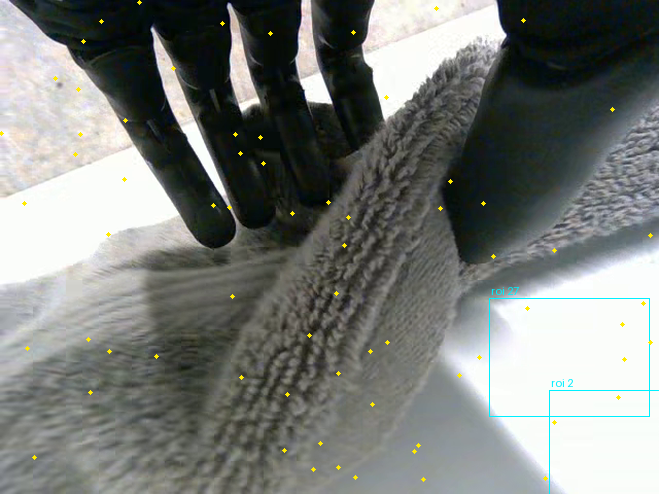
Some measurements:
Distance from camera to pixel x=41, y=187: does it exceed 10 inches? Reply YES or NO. YES
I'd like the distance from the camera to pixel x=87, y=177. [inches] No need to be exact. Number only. 19
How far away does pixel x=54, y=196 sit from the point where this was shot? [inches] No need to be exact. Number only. 19
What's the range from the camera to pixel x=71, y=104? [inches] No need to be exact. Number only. 20
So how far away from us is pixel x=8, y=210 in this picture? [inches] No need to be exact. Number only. 18
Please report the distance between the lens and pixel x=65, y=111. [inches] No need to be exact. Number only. 20
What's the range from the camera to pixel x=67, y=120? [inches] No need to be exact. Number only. 20
